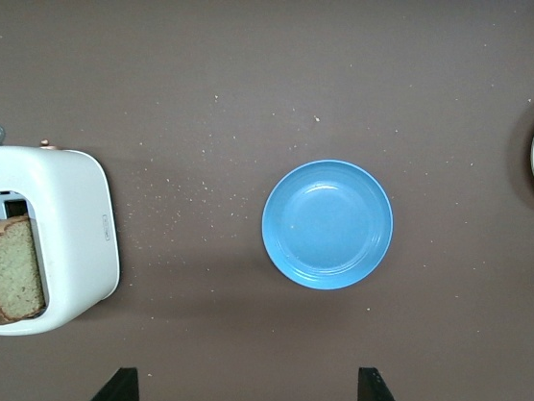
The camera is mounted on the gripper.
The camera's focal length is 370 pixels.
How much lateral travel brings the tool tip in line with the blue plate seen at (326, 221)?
Right 9.1 centimeters.

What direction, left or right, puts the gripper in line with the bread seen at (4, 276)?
Left.

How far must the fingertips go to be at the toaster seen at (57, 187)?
37.8 centimeters.

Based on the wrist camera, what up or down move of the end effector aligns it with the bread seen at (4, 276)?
Up 0.1 centimeters.

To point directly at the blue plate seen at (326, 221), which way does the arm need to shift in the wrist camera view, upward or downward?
Up.

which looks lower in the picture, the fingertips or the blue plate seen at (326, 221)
The fingertips.

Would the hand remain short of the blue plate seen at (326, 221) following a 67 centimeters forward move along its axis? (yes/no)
No.

